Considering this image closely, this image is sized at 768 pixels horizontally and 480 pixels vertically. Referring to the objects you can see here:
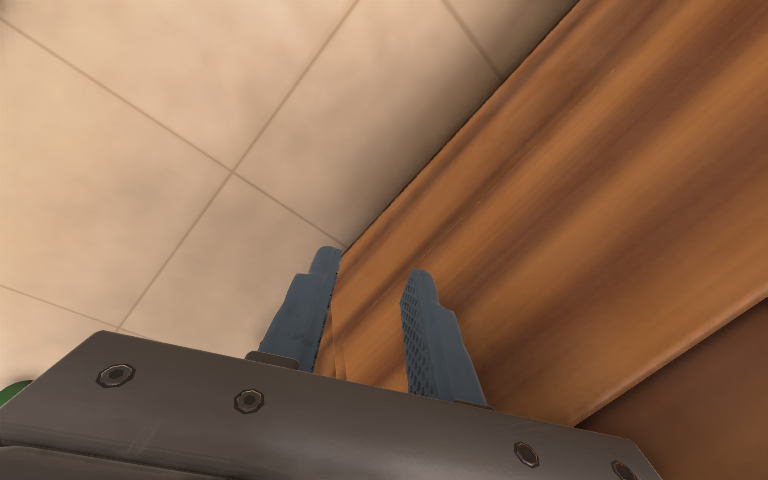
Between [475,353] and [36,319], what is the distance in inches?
25.88

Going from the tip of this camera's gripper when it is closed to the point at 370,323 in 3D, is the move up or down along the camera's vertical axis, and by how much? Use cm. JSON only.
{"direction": "down", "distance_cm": 3.7}

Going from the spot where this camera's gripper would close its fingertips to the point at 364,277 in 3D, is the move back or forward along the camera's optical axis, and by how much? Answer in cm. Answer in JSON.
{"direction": "forward", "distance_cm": 10.7}

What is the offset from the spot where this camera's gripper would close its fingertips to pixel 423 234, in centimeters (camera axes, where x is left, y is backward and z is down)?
(-3.4, -7.7, -2.1)

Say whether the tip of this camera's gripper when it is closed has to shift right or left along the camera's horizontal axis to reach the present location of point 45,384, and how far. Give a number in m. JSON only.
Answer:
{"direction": "left", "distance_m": 0.043}

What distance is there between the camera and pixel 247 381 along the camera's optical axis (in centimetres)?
5.6

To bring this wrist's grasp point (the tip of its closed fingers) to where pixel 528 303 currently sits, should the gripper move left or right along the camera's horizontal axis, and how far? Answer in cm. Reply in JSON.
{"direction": "right", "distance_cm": 6.6}

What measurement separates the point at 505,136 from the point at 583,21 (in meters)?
0.099

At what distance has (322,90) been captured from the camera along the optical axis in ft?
1.314

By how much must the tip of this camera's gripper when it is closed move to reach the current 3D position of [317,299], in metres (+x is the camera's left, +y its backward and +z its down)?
(0.016, 0.047, 0.002)

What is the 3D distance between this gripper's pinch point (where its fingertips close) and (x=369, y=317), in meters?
0.071

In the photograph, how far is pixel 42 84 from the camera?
0.346 m

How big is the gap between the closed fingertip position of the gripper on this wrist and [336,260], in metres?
0.024

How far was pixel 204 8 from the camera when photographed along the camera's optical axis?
341mm

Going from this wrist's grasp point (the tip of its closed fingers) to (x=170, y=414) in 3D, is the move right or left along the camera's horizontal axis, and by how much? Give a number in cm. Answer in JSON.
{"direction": "left", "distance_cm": 2.6}

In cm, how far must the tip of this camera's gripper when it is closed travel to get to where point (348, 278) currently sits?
13.0

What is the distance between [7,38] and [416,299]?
1.622ft

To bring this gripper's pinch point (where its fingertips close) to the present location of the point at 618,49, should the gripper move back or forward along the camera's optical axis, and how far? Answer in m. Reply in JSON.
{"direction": "forward", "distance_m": 0.030}

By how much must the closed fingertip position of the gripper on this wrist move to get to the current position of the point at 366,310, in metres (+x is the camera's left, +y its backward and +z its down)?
(0.007, -0.079, 0.033)

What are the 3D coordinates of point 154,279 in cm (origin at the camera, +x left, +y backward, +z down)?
(34.6, -48.3, 6.0)
